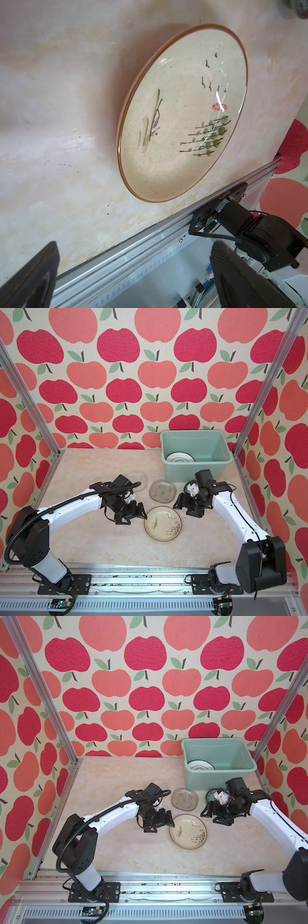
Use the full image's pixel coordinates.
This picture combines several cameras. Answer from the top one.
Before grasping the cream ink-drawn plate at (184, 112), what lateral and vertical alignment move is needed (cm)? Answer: 6.1 right / 3.2 up
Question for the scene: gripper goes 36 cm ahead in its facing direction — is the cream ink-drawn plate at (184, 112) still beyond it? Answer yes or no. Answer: No
